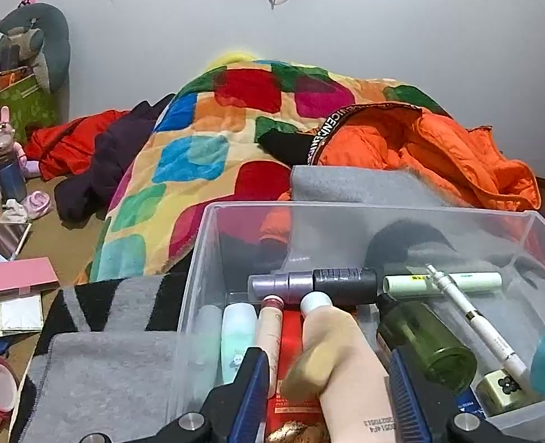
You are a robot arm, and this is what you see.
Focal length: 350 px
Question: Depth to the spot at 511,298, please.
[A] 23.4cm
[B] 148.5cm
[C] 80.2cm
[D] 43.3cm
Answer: [A] 23.4cm

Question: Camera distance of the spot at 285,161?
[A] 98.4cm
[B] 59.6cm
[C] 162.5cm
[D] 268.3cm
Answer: [B] 59.6cm

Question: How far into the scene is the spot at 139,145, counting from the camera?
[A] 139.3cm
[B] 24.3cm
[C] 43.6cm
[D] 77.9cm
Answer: [D] 77.9cm

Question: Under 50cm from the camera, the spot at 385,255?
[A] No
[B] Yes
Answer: [B] Yes

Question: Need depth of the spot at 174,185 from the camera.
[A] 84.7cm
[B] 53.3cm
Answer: [B] 53.3cm

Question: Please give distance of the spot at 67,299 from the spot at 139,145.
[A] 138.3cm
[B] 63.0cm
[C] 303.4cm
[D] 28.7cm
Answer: [B] 63.0cm

